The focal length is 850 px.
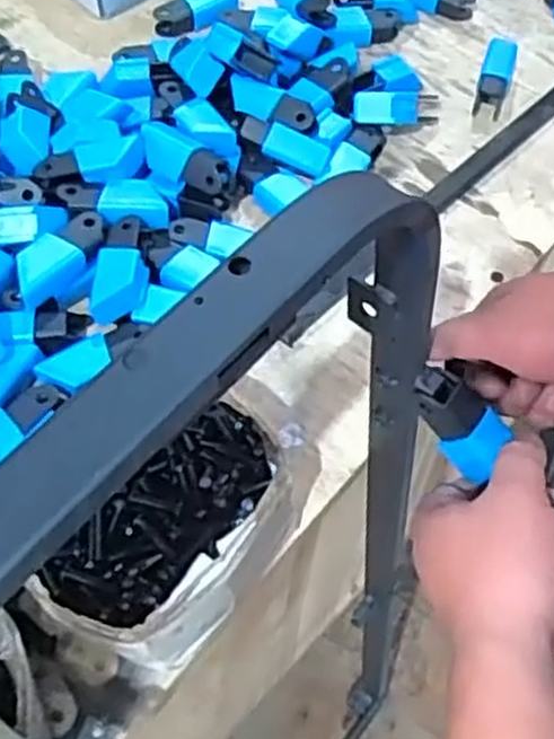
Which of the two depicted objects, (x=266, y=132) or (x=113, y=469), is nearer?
(x=113, y=469)

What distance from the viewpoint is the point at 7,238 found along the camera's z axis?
0.639 m

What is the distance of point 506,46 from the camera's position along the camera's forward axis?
75.8 centimetres

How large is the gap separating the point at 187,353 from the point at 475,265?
440mm

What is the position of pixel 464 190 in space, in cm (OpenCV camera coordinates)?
(16.1, -15.5, 71.5)

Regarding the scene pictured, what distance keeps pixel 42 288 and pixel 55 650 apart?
24.1cm

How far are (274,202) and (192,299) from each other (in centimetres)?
42.1

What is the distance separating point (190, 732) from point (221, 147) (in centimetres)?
60.0

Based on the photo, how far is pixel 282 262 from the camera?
0.307 meters

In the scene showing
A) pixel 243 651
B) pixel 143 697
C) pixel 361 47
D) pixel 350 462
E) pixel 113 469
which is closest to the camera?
pixel 113 469

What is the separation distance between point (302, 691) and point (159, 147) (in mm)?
882

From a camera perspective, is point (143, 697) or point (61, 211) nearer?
point (143, 697)

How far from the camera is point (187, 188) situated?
2.217 ft

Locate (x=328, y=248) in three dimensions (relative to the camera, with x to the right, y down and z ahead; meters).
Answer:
(0.019, -0.045, 0.314)

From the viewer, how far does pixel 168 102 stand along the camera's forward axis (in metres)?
0.705

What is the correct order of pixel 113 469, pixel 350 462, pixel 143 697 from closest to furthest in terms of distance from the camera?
pixel 113 469, pixel 143 697, pixel 350 462

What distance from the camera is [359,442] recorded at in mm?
613

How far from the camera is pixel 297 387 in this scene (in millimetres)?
636

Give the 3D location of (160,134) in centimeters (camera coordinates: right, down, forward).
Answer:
(-9.4, -19.0, 67.3)

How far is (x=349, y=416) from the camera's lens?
24.51 inches

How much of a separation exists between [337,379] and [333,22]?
14.29 inches

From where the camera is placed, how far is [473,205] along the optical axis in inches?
27.90

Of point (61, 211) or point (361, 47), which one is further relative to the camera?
point (361, 47)
